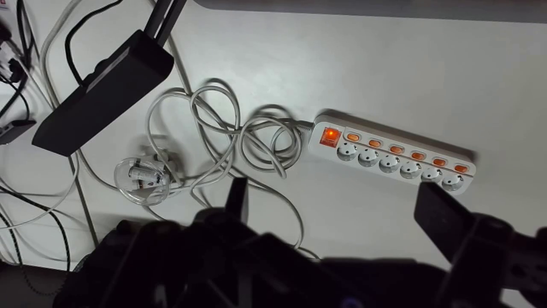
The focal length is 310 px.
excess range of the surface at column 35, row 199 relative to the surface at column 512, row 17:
12.4 inches
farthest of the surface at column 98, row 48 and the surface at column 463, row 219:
the surface at column 98, row 48
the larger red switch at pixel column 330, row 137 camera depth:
23.1 inches
